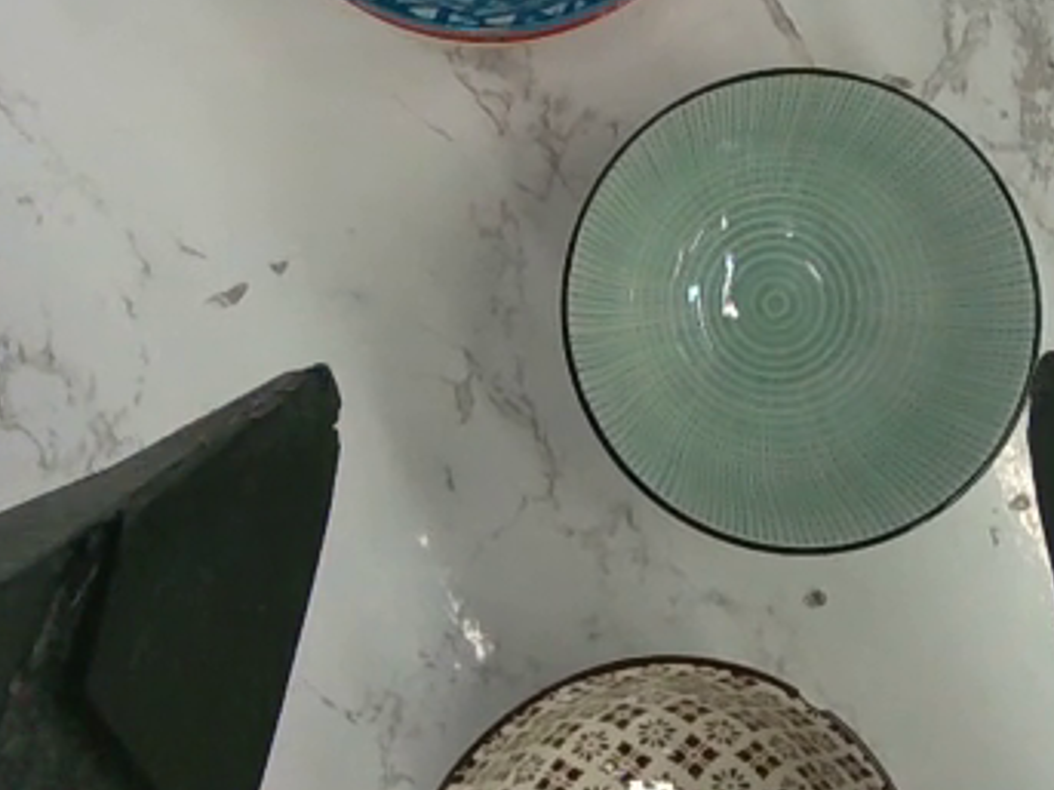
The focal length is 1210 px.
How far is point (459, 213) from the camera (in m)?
0.331
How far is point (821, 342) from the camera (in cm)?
32.3
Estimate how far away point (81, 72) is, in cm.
32.6
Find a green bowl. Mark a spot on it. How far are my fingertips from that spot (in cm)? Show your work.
Where the fingertips would meet: pixel (680, 394), depth ≈ 14.9 cm
Green bowl: pixel (803, 299), depth ≈ 32.5 cm
Forward = object depth - fingertip depth = 32.5 - 14.9 = 17.6 cm
Right of the fingertips ≈ 3.1 cm
Down from the fingertips ≈ -0.4 cm
Distance = √(forward² + right² + down²) = √(17.6² + 3.1² + (-0.4)²) = 17.9 cm
